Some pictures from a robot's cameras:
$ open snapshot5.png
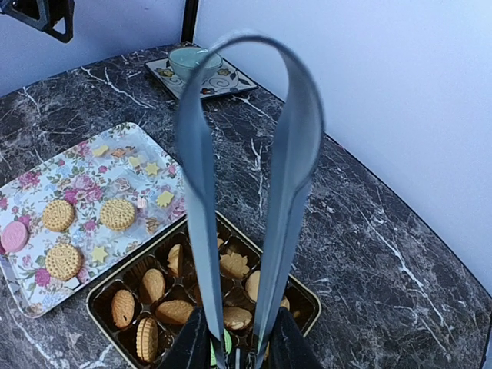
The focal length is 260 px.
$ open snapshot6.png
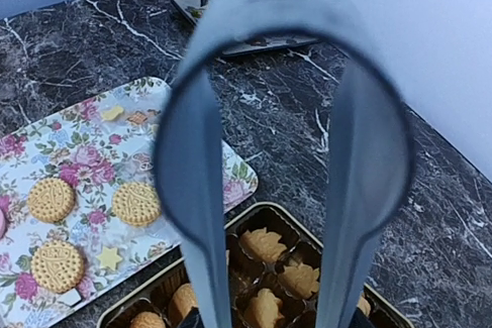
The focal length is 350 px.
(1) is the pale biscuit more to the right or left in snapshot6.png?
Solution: left
